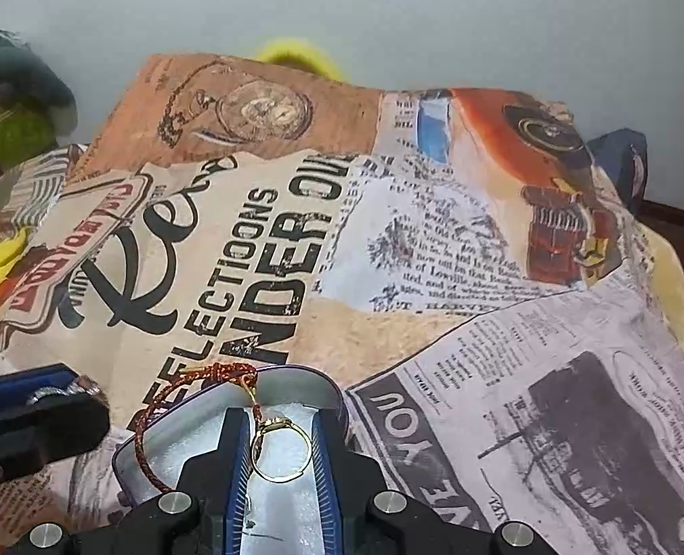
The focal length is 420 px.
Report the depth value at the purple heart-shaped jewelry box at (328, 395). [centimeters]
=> 16.8 centimetres
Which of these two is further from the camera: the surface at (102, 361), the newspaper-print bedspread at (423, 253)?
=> the newspaper-print bedspread at (423, 253)
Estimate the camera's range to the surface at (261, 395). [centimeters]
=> 17.4 centimetres
